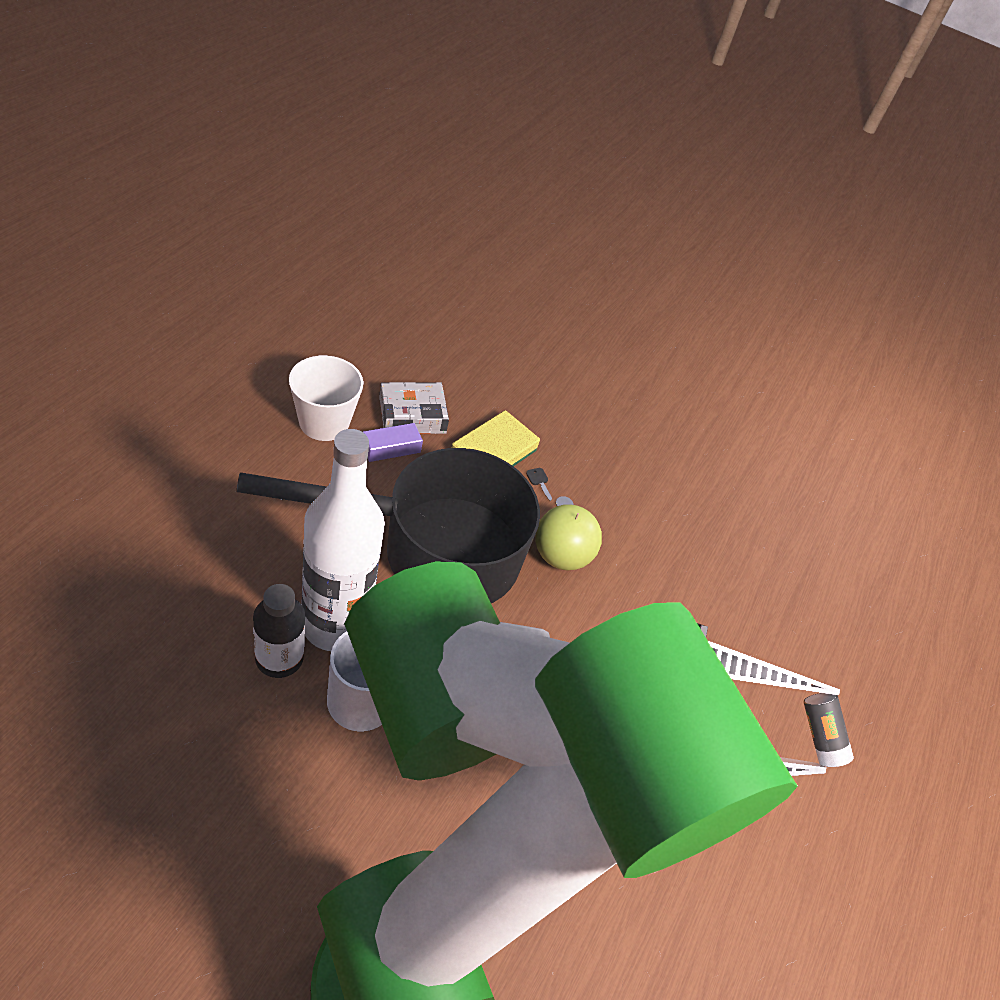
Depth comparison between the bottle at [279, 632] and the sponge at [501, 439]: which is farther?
My answer is the sponge.

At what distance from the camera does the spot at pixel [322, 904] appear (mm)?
Around 699 mm.

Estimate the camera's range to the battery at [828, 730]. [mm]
It's about 690 mm away.

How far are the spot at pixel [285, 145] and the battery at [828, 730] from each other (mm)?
About 1342 mm apart.

